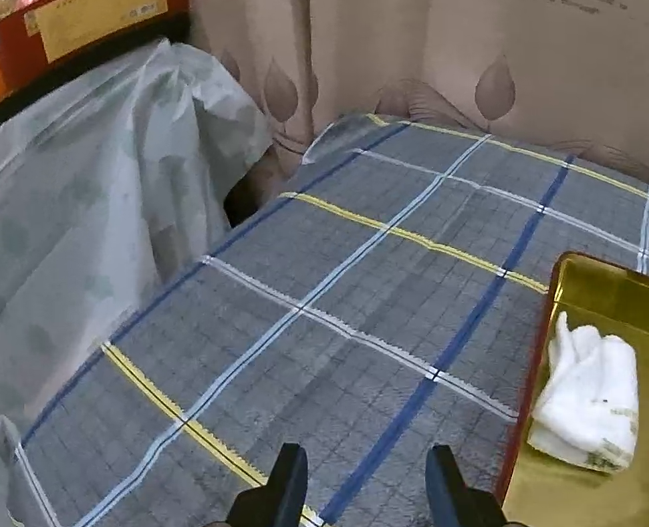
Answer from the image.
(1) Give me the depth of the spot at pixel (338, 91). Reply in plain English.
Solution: Seen from the camera, the spot at pixel (338, 91) lies at a depth of 50.2 centimeters.
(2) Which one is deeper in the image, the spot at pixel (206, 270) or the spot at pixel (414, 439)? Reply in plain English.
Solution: Of the pair the spot at pixel (414, 439) and the spot at pixel (206, 270), the one farther out is the spot at pixel (206, 270).
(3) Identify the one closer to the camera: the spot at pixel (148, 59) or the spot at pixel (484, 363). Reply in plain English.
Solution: Of the spot at pixel (148, 59) and the spot at pixel (484, 363), the shallower in depth is the spot at pixel (484, 363).
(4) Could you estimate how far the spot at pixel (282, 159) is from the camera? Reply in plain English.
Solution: The spot at pixel (282, 159) sits 59.6 centimeters from the camera.
